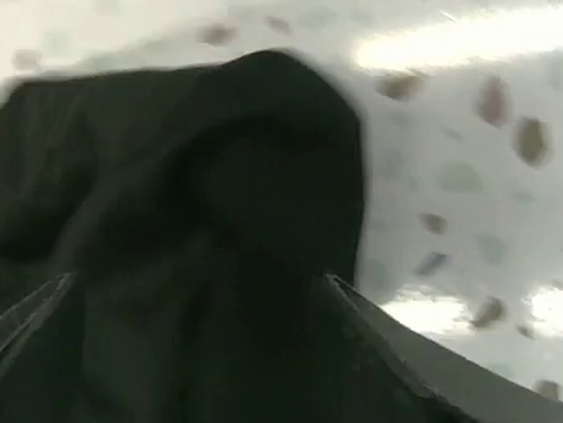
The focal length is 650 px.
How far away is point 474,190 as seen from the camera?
0.997 ft

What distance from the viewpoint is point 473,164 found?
30.2cm

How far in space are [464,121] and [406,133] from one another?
0.03 m

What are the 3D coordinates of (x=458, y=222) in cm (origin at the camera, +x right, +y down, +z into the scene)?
(8.0, 0.5, 30.8)

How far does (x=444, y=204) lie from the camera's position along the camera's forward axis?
30.8 cm

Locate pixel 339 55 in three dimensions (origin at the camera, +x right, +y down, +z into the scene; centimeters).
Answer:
(2.6, -7.3, 30.8)

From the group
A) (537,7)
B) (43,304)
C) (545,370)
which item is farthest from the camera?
(545,370)

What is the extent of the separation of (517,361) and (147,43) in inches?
9.32

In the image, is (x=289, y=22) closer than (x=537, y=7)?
No

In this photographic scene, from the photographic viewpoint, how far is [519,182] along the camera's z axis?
298 millimetres

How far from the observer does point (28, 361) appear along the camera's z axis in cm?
9.8

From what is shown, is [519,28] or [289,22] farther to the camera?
[289,22]

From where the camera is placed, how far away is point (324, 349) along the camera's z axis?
5.42 inches

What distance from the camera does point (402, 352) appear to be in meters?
0.10

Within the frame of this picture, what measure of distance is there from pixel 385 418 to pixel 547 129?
0.23 m

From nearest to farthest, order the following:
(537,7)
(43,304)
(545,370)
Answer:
(43,304)
(537,7)
(545,370)

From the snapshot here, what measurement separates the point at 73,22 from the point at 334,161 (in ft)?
0.55

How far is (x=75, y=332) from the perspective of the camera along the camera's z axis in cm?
13.6

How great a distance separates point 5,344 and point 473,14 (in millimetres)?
254

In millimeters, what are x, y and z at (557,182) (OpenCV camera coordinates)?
(118, -12, 294)

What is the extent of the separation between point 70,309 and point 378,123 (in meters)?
0.21

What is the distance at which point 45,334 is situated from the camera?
0.11 m
